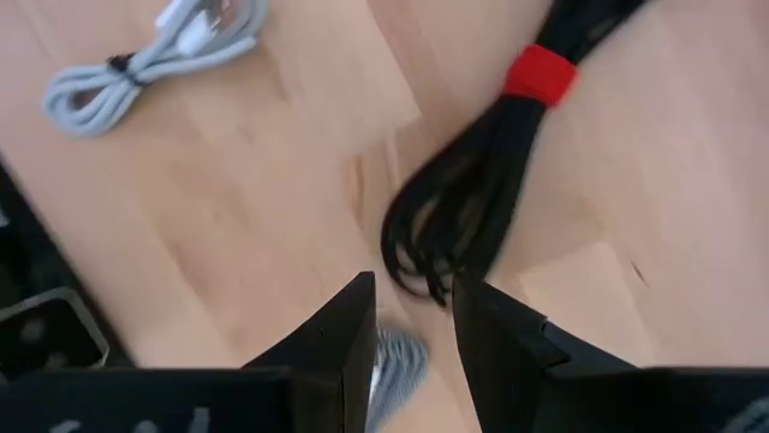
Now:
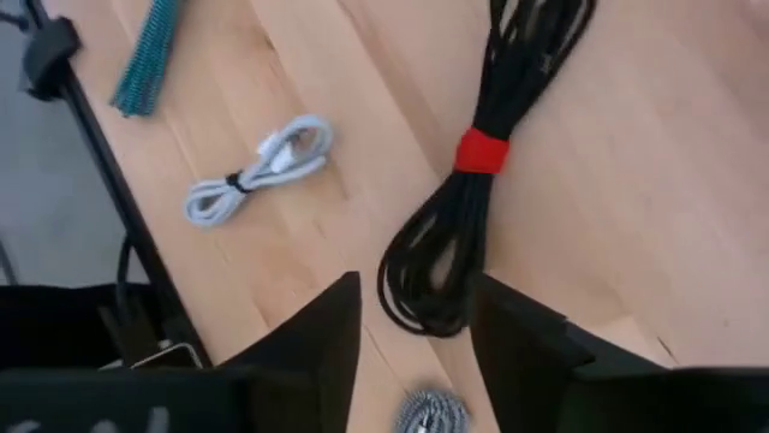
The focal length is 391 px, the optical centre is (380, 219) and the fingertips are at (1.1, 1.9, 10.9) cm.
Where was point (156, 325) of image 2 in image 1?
[20, 279]
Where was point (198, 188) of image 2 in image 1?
[67, 77]
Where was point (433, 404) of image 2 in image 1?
[391, 345]
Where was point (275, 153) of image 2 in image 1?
[184, 25]
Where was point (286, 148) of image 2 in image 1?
[200, 19]
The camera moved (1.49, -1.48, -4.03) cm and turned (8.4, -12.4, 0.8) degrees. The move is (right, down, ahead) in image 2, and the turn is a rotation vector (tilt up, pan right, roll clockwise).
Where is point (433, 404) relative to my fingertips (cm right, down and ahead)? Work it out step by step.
In image 1: (391, 345)
Lens distortion: small
With the camera's turn undone = (391, 345) rotated by (-8.4, 12.4, -0.8) degrees = (484, 417)
Disparity in x = 484 - 433 = 51 px
Pixels from centre = 484 - 380 = 104 px
Depth = (focal length * move right - pixels from centre * move ahead) / disparity = (391 * 1.49 - 104 * (-4.03)) / 51 = (582.59 - (-419.12)) / 51 = 1001.71 / 51 = 19.6 cm
Right of the camera = (x - centre x) * depth / focal length = (433 - 380) * 19.6 / 391 = 2.7 cm
Down from the camera = (y - centre y) * depth / focal length = (404 - 219) * 19.6 / 391 = 9.3 cm
Offset = (right, down, depth) - fingertips = (2.7, 9.3, 19.6) - (1.1, 1.9, 10.9) = (1.6, 7.4, 8.7) cm
Between the fingers? no
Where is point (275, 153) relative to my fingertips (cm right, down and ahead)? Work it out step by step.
In image 1: (184, 25)
Lens distortion: small
With the camera's turn undone = (184, 25) rotated by (-8.4, 12.4, -0.8) degrees = (287, 105)
Disparity in y = 105 - 153 = -48 px
Pixels from centre = 105 - 219 = -114 px
Depth = (focal length * move down - pixels from centre * move ahead) / disparity = (391 * (-1.48) - (-114) * (-4.03)) / (-48) = (-578.68 - 459.42) / (-48) = -1038.1 / (-48) = 21.6 cm
Right of the camera = (x - centre x) * depth / focal length = (275 - 380) * 21.6 / 391 = -5.8 cm
Down from the camera = (y - centre y) * depth / focal length = (153 - 219) * 21.6 / 391 = -3.6 cm
Offset = (right, down, depth) - fingertips = (-5.8, -3.6, 21.6) - (1.1, 1.9, 10.9) = (-6.9, -5.5, 10.7) cm
Between the fingers? no
